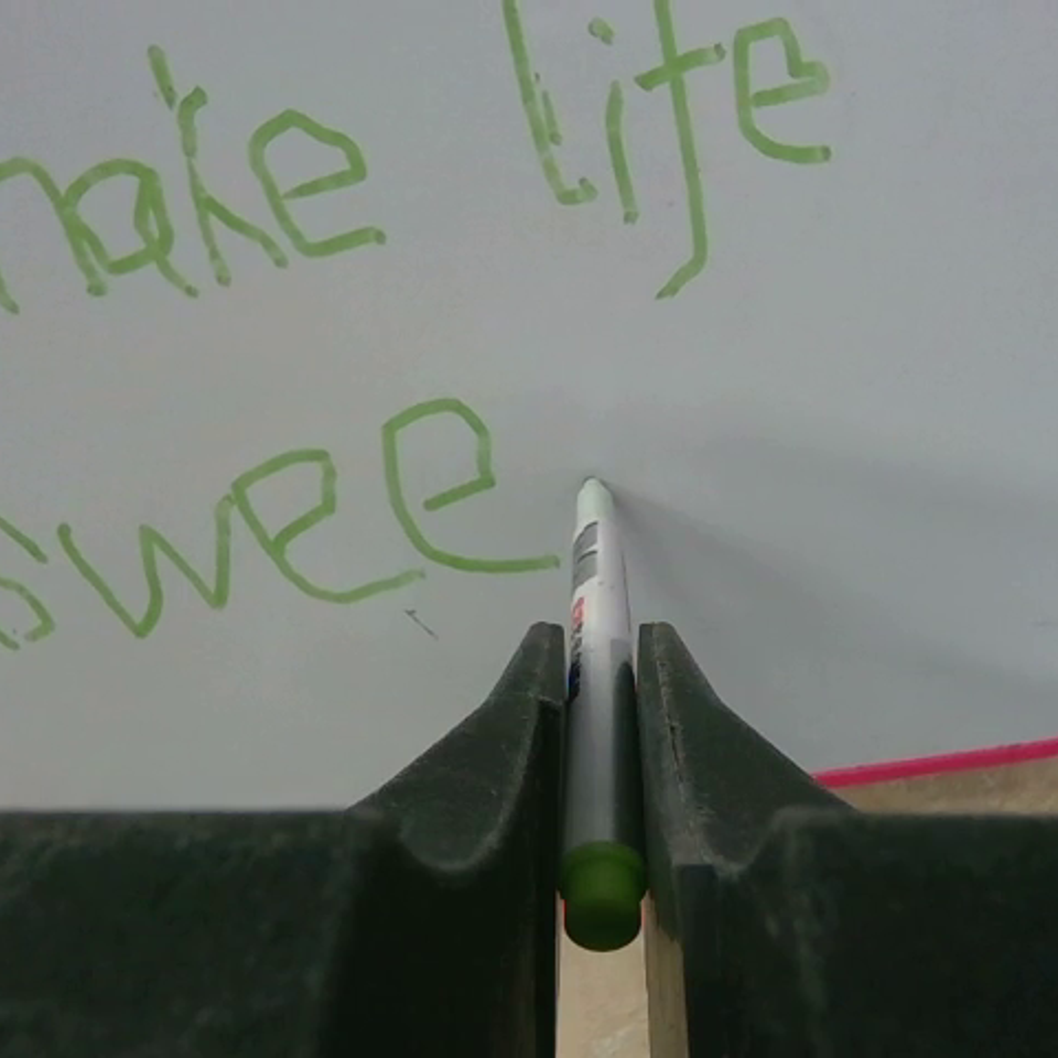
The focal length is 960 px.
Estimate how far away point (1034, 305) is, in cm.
20.3
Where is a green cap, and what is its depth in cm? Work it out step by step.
Position in the image: (600, 869)
Endpoints: (602, 843), (602, 951)
Apparent size = 951 − 843 = 108 px
True size ≈ 1.0 cm
Distance from the camera = focal length × true size / apparent size = 960 × 1.0 / 108 = 8.9 cm
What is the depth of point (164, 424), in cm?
21.5
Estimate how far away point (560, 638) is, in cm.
13.8
